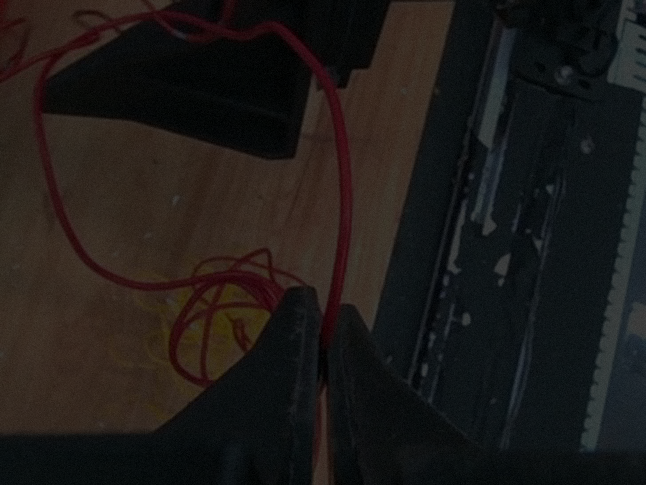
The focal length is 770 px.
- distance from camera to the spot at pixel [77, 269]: 43.8 cm.
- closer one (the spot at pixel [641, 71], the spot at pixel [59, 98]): The spot at pixel [59, 98].
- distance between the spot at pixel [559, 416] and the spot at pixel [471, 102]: 21.5 cm.
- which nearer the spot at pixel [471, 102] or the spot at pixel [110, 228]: The spot at pixel [110, 228].
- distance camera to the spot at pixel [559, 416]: 49.8 cm.
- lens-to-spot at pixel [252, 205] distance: 46.7 cm.
